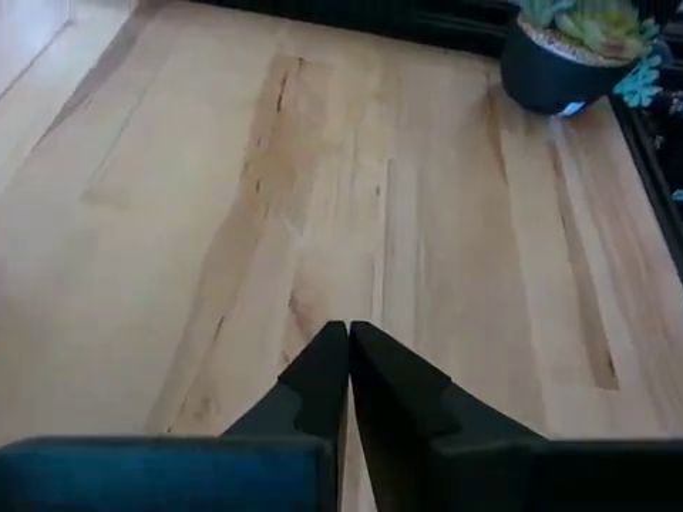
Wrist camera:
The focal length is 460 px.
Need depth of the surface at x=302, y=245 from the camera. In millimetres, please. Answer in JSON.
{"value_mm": 285}
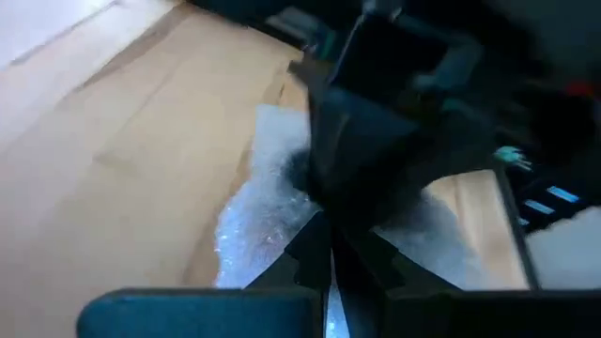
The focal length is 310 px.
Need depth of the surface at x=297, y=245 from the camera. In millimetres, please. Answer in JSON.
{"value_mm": 77}
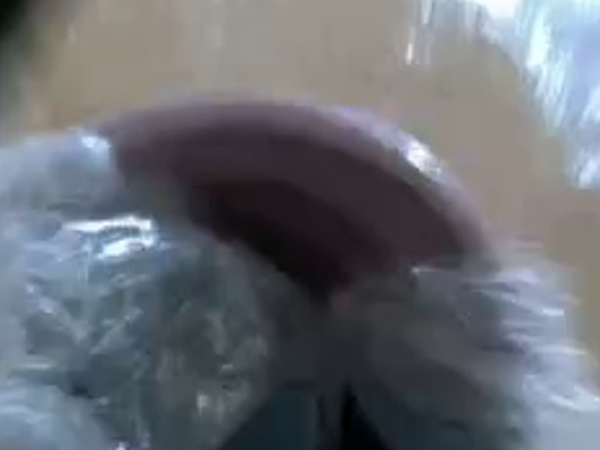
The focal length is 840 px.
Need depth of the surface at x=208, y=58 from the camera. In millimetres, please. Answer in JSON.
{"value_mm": 224}
